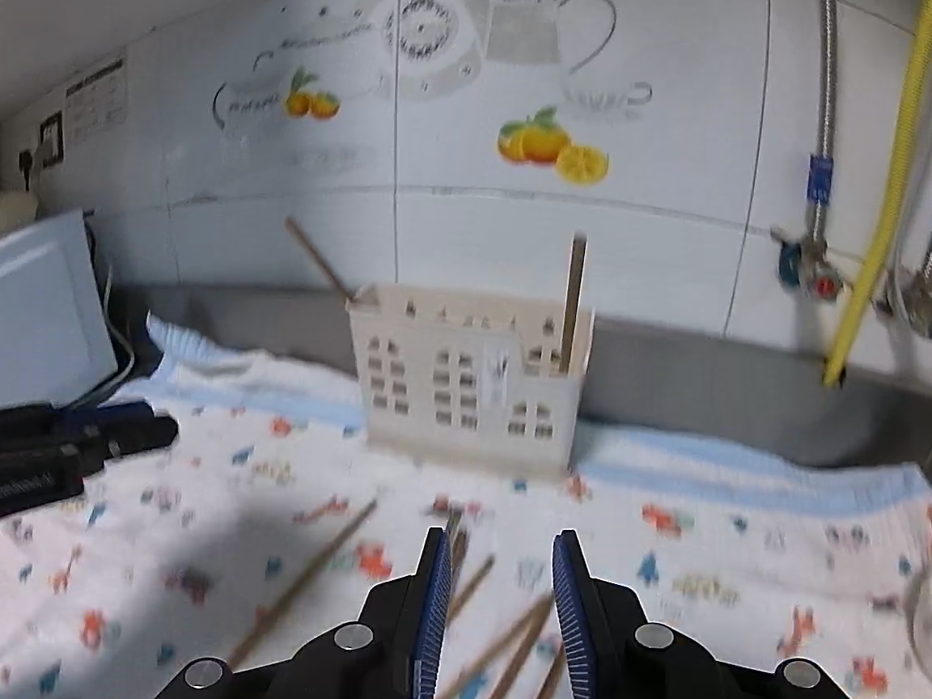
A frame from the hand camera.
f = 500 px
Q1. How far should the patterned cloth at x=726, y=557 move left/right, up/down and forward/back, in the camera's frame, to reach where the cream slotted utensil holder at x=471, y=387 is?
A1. 203 millimetres left, 135 millimetres up, 33 millimetres forward.

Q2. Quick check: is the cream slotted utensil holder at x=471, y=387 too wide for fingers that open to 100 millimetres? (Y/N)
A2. Y.

